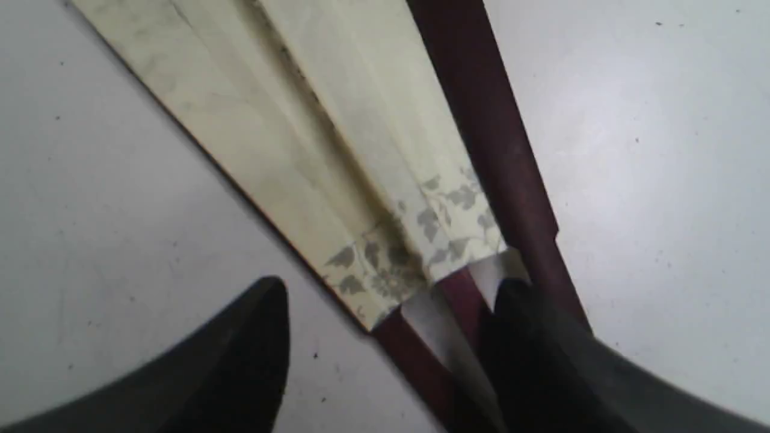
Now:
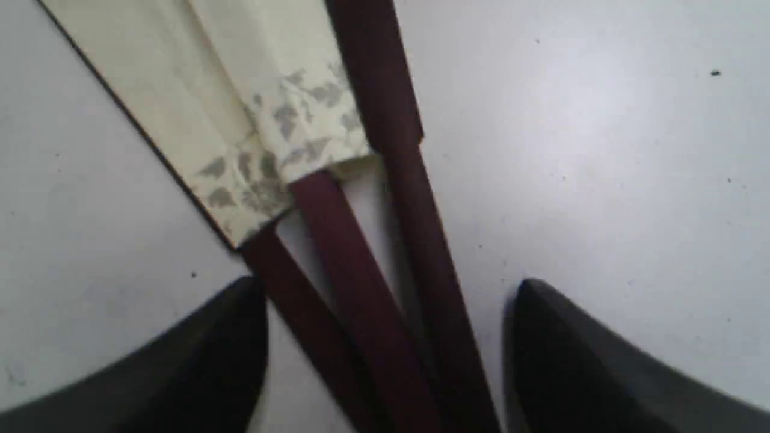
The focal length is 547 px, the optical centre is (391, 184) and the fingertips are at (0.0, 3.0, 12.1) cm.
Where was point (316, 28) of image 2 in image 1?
[445, 135]
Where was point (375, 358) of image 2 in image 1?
out of view
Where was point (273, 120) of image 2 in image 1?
[417, 224]
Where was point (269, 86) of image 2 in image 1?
[411, 194]
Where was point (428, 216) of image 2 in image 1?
[569, 305]
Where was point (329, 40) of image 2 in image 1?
[459, 145]
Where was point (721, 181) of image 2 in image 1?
out of view
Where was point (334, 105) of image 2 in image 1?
[470, 207]
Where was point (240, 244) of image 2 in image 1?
[373, 328]
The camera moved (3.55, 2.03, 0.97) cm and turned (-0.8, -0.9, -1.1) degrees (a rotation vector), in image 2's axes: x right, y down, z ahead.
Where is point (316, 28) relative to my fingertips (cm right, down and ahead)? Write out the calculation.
Match in image 1: (445, 135)
Lens distortion: small
With the camera's turn undone = (445, 135) rotated by (0.8, 0.9, 1.1) degrees = (455, 128)
Parallax in x = 455 − 316 = 139 px
Pixels from centre = 455 − 391 = 64 px
Depth = (focal length × move right − pixels from centre × move ahead) / parallax = (547 × 3.55 − 64 × 0.97) / 139 = (1941.85 − 62.08) / 139 = 1879.77 / 139 = 13.5 cm
Right of the camera = (x − centre x) × depth / focal length = (316 − 391) × 13.5 / 547 = -1.9 cm
Down from the camera = (y − centre y) × depth / focal length = (28 − 184) × 13.5 / 547 = -3.9 cm
Offset = (right, down, depth) − fingertips = (-1.9, -3.9, 13.5) − (0.0, 3.0, 12.1) = (-1.9, -6.9, 1.4) cm
Would the fingertips close on that exact spot? no
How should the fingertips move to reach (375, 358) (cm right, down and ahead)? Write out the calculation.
Match in image 1: out of view, so can't triangulate
Depth by eye ≈ 12.4 cm
Right of the camera = (x − centre x) × depth / focal length = (375 − 391) × 12.4 / 547 = -0.4 cm
Down from the camera = (y − centre y) × depth / focal length = (358 − 184) × 12.4 / 547 = 3.9 cm
Offset = (right, down, depth) − fingertips = (-0.4, 3.9, 12.4) − (0.0, 3.0, 12.1) = (-0.4, 0.9, 0.3) cm
Would the fingertips close on that exact spot? maybe
